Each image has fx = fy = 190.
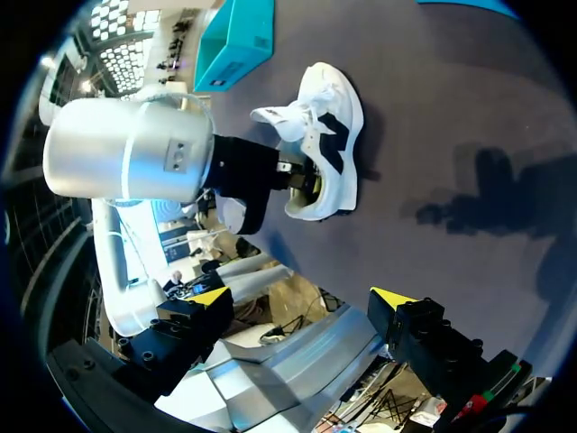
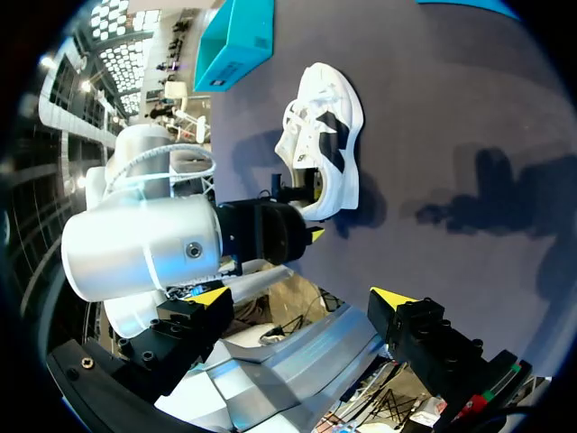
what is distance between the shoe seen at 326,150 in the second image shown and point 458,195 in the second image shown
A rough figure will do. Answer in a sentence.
A string stretched from the shoe seen at 326,150 in the second image shown to point 458,195 in the second image shown would measure 21cm.

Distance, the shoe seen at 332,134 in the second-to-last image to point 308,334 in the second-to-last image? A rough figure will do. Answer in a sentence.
The direct distance between the shoe seen at 332,134 in the second-to-last image and point 308,334 in the second-to-last image works out to 72cm.

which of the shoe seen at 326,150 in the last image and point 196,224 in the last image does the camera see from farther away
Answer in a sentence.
Between the shoe seen at 326,150 in the last image and point 196,224 in the last image, the more distant from the lens is the shoe seen at 326,150 in the last image.

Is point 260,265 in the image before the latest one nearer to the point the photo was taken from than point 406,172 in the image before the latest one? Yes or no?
no

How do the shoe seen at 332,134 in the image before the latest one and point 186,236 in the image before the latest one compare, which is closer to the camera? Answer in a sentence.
Of point 186,236 in the image before the latest one and the shoe seen at 332,134 in the image before the latest one, the one nearer the lens is the shoe seen at 332,134 in the image before the latest one.

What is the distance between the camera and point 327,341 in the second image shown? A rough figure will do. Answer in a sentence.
The camera sees point 327,341 in the second image shown at a depth of 58cm.

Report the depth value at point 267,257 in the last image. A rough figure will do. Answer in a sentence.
In camera coordinates, point 267,257 in the last image has a depth of 22cm.

